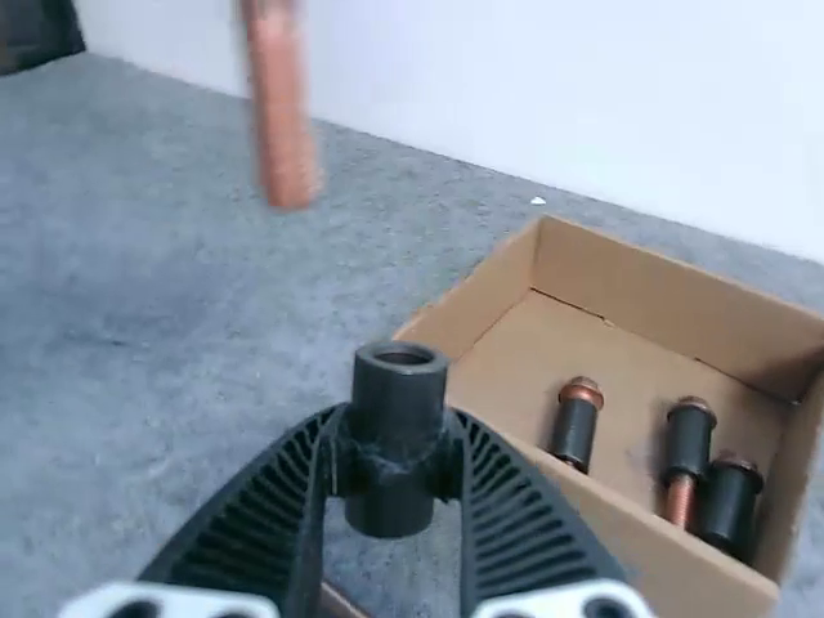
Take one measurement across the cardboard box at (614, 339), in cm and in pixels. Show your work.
Real size ≈ 17.8 cm
Endpoints: (514, 237), (796, 523)
Size in pixels = √((796 - 514)² + (523 - 237)²) = 402 px
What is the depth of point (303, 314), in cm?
32.5
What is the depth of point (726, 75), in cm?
36.5
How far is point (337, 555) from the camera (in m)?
0.218
